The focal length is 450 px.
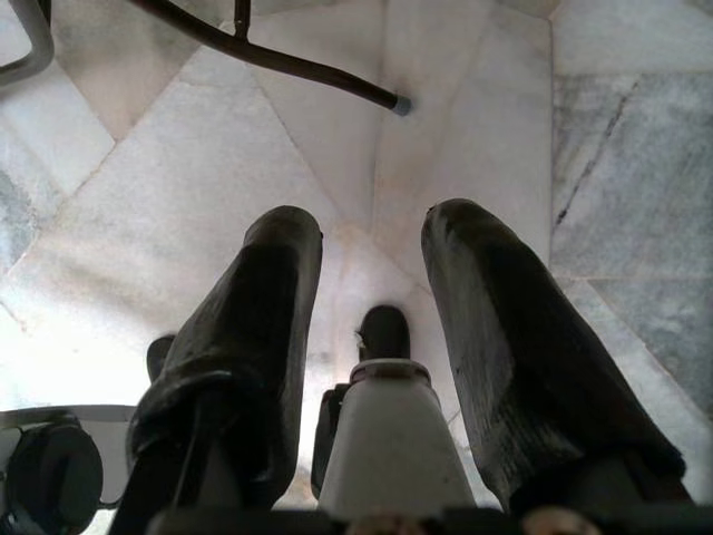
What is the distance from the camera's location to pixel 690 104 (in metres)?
0.640

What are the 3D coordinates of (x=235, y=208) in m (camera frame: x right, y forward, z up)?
(-0.173, 0.668, 0.079)

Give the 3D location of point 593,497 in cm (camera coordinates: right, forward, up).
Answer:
(3.6, 6.7, -3.5)

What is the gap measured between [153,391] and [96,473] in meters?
0.383

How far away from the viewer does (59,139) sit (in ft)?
2.276

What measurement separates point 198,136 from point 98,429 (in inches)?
17.21

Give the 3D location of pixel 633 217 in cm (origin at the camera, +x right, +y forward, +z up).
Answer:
(40.9, 64.3, 6.4)

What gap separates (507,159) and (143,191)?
54.5 cm

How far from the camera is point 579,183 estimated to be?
2.115 ft

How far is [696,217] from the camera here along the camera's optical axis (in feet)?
2.096

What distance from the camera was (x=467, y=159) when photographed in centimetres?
65.1

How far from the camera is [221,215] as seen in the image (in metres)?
0.670

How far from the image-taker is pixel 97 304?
0.684m

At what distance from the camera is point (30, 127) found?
698 mm

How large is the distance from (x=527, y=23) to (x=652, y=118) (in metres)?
0.227

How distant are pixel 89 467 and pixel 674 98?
84.0cm

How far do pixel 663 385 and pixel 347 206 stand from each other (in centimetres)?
52.5

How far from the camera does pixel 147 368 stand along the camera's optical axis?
67.9cm
